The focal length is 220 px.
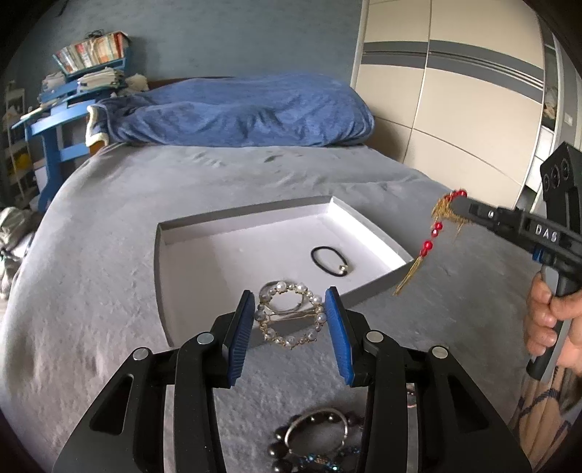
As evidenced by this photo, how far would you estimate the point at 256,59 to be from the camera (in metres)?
1.297

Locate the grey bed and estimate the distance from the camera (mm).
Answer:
(109, 255), 242 mm

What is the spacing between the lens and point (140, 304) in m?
0.198

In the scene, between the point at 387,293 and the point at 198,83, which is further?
the point at 198,83

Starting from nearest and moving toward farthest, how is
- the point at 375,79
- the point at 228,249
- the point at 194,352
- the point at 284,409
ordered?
1. the point at 194,352
2. the point at 284,409
3. the point at 228,249
4. the point at 375,79

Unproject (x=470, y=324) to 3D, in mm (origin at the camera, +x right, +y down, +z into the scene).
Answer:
(243, 114, 215)

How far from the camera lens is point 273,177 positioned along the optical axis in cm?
54.4

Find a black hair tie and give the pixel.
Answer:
(330,260)

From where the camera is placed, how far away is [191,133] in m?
0.794

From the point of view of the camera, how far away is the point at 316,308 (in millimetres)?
119

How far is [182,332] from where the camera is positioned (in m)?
0.182

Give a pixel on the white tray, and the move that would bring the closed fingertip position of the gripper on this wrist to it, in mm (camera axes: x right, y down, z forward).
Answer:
(367, 291), offset (84, 21, 102)

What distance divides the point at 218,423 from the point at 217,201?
14.43 inches

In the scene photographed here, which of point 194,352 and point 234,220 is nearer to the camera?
point 194,352

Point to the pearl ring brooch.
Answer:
(290, 315)

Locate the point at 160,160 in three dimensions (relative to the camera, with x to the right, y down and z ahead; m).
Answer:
(-0.416, -0.254, 0.593)

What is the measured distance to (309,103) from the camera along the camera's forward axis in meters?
0.951

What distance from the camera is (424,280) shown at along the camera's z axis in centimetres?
28.6

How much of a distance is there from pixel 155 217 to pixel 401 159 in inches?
65.70

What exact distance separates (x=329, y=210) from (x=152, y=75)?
1683 mm

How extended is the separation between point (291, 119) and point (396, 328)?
0.997m
